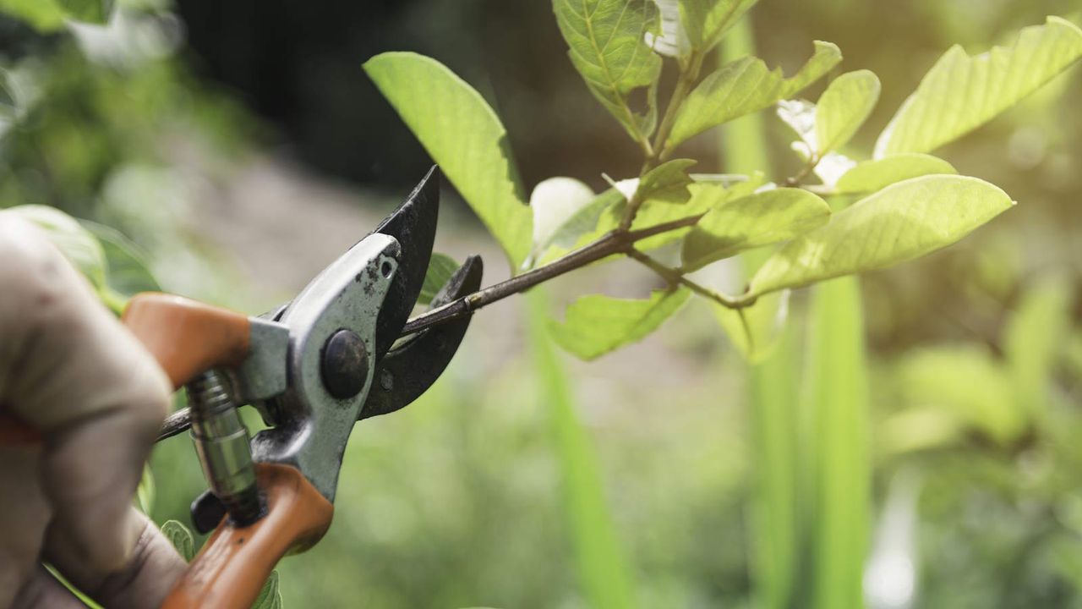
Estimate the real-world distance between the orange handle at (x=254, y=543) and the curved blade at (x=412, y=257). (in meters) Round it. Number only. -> 0.09
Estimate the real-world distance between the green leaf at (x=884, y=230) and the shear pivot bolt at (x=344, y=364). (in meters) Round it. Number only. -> 0.14
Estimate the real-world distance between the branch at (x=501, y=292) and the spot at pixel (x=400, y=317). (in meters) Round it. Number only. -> 0.03
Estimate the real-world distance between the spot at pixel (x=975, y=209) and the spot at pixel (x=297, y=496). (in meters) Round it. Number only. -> 0.18
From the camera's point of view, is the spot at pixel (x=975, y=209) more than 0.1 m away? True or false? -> True
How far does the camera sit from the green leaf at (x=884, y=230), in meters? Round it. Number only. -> 0.31
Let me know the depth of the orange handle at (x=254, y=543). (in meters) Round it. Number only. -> 0.30
